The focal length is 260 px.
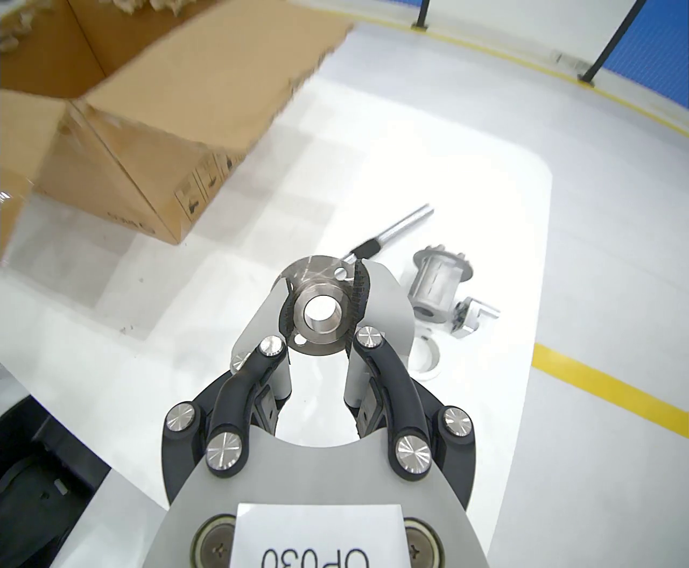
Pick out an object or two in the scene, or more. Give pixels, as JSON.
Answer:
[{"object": "flanged bushing", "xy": [317, 293]}]

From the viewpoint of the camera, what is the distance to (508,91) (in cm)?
170.7

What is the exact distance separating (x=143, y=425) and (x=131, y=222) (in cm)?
20.5

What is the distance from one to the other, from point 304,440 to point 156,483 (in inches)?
4.72

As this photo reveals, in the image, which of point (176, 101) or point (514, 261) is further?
point (514, 261)

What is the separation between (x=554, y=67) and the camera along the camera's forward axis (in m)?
1.921

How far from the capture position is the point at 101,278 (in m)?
0.268

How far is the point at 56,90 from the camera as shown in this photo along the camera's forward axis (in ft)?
1.108

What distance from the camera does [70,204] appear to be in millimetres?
301

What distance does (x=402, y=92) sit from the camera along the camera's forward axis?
63.61 inches

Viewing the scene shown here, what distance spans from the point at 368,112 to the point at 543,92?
7.638 ft

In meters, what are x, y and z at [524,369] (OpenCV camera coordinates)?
(0.193, 0.092, 0.243)

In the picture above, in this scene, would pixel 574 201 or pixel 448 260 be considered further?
pixel 574 201

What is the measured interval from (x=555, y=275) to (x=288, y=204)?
50.75 inches

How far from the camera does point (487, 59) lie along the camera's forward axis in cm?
190.5

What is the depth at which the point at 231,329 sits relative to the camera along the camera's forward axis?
0.825 ft

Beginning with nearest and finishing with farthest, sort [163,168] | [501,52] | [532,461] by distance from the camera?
[163,168] → [532,461] → [501,52]

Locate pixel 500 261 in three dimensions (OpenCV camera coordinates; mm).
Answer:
(203, -19, 296)
